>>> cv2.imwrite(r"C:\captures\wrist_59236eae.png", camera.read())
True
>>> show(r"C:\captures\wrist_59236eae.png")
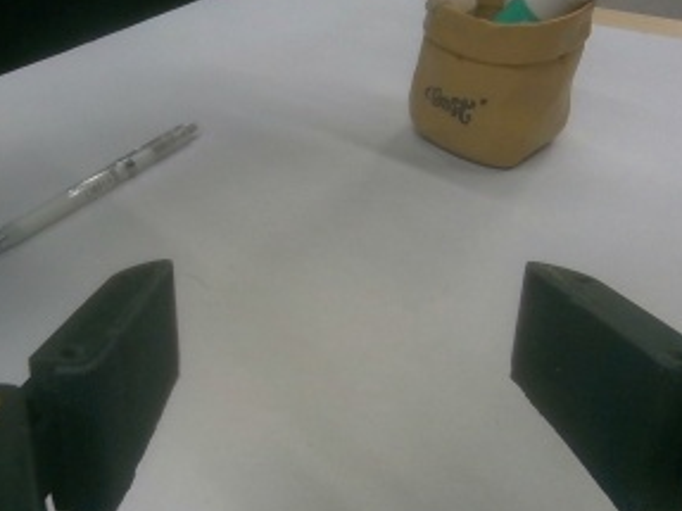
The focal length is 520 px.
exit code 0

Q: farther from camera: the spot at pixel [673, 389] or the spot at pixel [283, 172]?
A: the spot at pixel [283, 172]
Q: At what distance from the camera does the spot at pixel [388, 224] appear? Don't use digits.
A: twenty-six centimetres
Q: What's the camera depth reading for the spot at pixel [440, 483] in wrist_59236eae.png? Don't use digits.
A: sixteen centimetres
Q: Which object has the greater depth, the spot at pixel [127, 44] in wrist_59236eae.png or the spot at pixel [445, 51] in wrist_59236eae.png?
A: the spot at pixel [127, 44] in wrist_59236eae.png
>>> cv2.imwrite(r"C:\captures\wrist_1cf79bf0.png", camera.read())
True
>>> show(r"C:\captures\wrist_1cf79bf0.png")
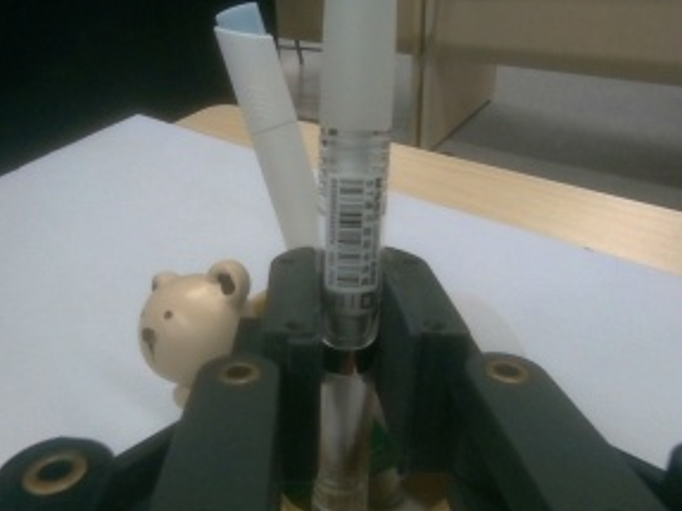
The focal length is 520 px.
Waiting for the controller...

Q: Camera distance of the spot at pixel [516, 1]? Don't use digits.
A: one hundred forty-one centimetres
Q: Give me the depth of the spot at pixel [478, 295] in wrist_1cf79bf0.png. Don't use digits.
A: twenty-six centimetres
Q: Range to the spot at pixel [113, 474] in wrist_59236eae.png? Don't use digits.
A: seven centimetres
